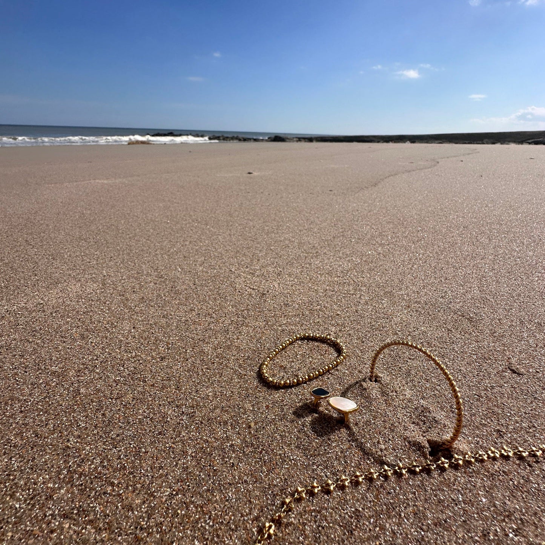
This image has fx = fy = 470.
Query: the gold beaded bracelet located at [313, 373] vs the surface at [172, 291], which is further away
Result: the surface at [172, 291]
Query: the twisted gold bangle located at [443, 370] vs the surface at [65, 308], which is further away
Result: the surface at [65, 308]
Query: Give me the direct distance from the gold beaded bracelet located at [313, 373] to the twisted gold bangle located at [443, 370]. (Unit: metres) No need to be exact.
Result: roughly 0.09 m
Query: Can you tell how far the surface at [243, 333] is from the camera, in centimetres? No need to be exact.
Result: roughly 36 cm
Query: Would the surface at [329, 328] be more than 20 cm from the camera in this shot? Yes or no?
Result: yes
